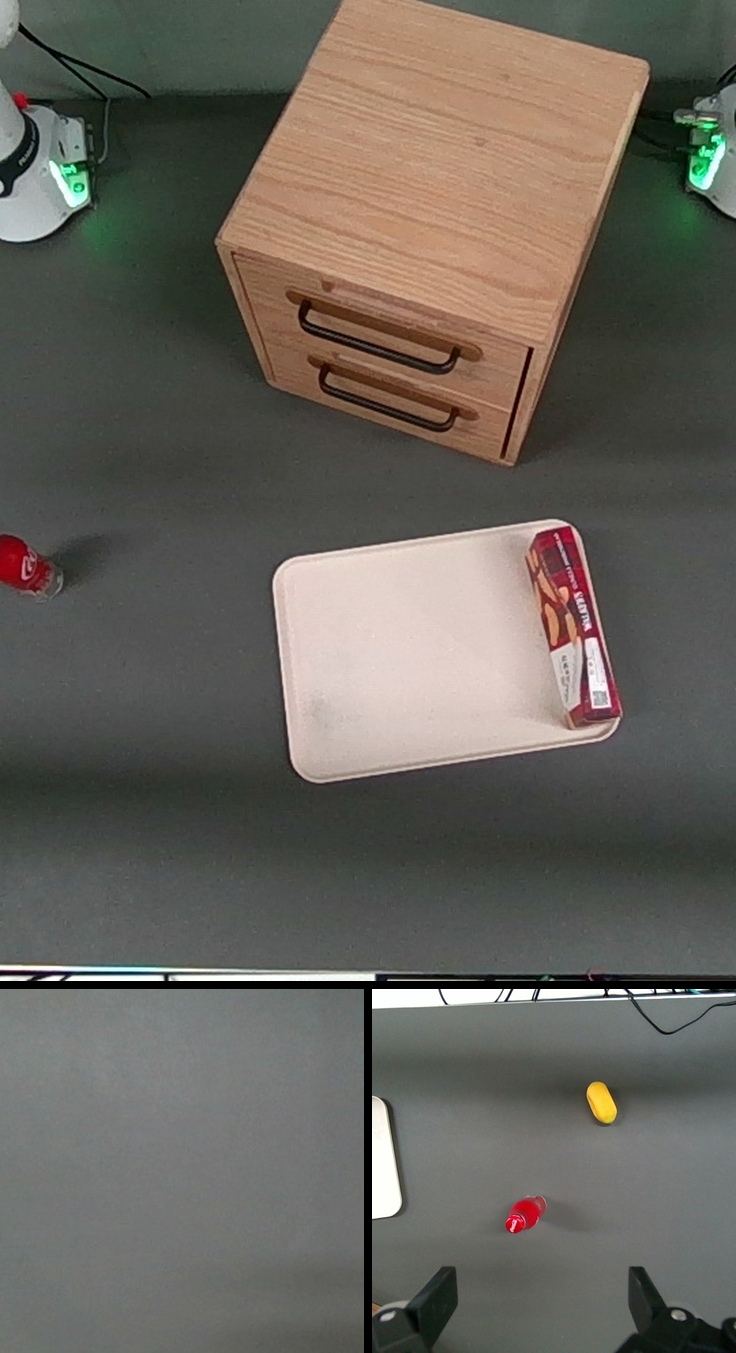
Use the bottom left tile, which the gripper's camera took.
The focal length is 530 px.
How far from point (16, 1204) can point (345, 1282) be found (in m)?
0.357

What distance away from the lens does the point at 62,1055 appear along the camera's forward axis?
1.828 ft

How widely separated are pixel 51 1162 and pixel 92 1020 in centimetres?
14.6

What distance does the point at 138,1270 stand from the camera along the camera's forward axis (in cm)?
56.4

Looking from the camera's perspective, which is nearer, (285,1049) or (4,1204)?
(285,1049)

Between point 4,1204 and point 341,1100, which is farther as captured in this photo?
point 4,1204

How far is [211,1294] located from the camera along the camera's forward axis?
0.558 metres

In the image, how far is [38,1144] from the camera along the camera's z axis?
56.6 centimetres

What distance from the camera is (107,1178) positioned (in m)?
0.561

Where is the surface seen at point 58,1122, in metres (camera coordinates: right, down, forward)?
(-0.125, -0.048, 0.562)

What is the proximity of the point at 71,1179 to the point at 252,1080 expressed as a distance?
0.693 ft

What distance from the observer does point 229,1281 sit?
1.821 ft

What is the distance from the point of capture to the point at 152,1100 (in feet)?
1.808

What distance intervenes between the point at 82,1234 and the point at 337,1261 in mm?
271

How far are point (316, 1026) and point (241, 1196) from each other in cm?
18.2

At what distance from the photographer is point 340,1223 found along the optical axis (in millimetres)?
540

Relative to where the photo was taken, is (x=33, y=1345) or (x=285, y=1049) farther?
(x=33, y=1345)

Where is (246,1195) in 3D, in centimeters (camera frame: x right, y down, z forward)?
(6.8, 2.5, 54.7)

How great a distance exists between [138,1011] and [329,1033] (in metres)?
0.188

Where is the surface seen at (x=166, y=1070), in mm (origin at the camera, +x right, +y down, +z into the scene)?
(-14, -98, 548)

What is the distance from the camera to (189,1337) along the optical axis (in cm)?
56.4
